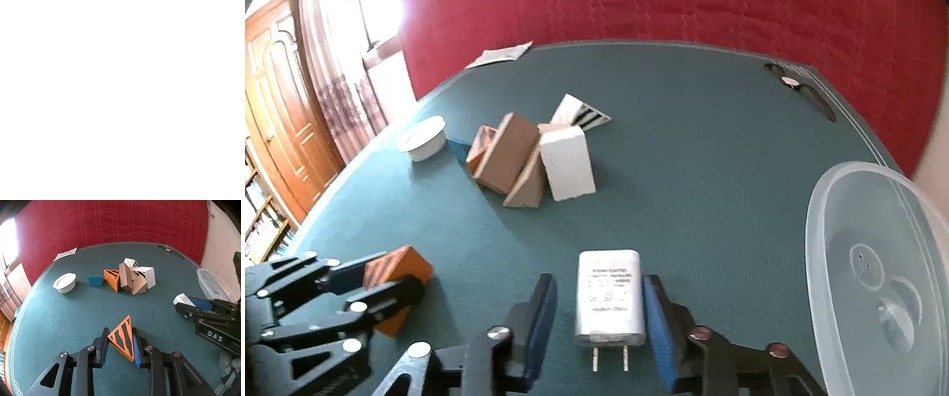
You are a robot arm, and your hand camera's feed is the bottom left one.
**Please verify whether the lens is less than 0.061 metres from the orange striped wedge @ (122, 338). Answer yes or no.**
No

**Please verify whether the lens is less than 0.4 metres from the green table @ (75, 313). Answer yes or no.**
Yes

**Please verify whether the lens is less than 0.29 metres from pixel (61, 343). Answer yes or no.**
Yes

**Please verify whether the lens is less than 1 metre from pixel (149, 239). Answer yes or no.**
Yes

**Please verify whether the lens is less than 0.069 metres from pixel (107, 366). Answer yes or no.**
No

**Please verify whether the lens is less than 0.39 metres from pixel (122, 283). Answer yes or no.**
Yes

